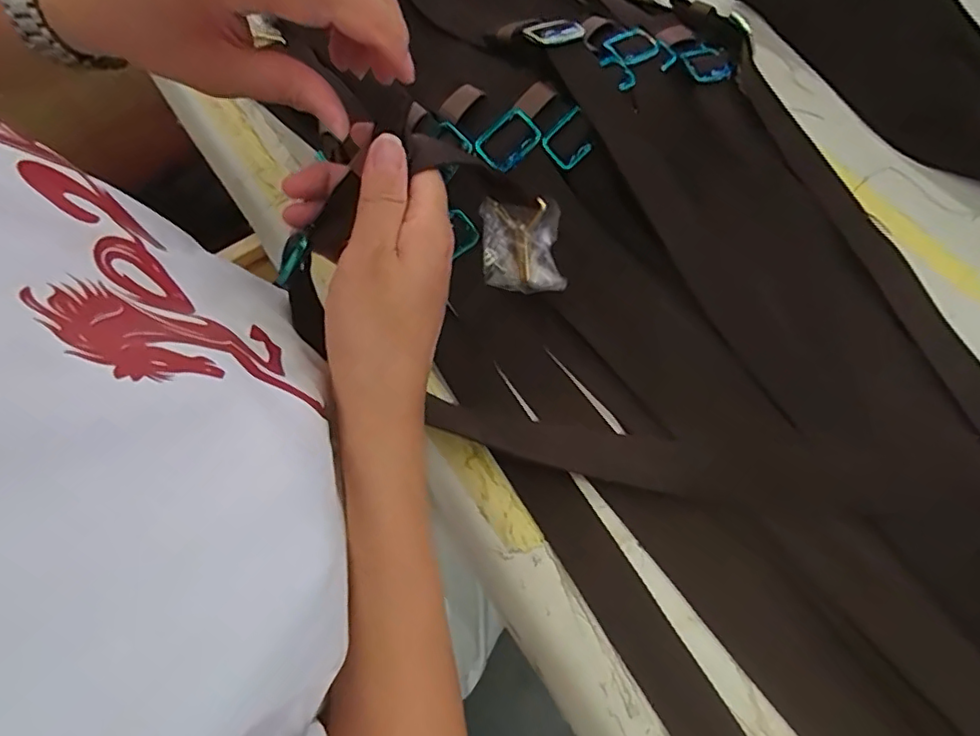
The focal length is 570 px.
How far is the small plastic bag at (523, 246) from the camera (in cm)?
38.9
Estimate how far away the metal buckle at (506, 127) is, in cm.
41.1
